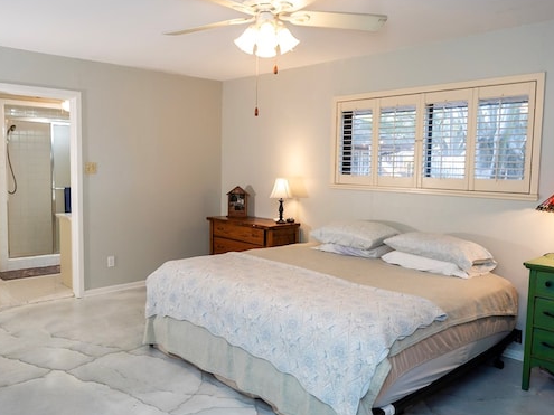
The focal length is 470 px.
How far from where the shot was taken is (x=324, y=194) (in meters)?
4.69

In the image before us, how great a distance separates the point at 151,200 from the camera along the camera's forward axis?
5115 millimetres

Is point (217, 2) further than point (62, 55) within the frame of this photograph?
No

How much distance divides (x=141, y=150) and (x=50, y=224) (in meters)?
2.35

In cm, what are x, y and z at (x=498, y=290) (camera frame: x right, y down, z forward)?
(141, 53, 309)

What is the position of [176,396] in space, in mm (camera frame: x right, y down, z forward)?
(-591, 1107, 2748)

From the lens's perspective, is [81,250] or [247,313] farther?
[81,250]

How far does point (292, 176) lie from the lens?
4.98m

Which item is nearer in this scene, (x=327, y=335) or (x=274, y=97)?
(x=327, y=335)

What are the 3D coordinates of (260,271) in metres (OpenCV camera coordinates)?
(-0.11, 0.42, 3.12)

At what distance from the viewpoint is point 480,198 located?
363 centimetres

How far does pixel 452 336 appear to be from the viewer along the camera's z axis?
2619mm

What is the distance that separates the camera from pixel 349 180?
4457 mm

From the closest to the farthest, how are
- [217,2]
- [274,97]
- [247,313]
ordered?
[217,2]
[247,313]
[274,97]

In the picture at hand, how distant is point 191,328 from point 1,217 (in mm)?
4080

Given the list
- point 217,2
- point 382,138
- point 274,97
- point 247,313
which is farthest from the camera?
point 274,97

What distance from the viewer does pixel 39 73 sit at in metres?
4.18

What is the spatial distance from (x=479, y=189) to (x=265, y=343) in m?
2.10

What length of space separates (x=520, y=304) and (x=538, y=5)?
6.57 ft

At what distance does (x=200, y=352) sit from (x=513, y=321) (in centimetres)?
214

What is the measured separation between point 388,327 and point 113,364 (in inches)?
75.9

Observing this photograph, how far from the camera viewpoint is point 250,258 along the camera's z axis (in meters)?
3.52

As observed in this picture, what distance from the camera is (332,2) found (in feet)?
9.26
